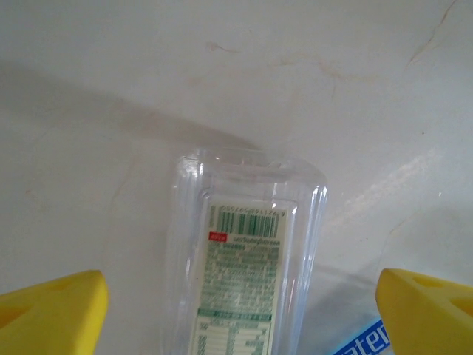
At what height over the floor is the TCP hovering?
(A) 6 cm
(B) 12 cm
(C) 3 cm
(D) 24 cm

A

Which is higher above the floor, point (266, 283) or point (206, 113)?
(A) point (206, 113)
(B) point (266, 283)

B

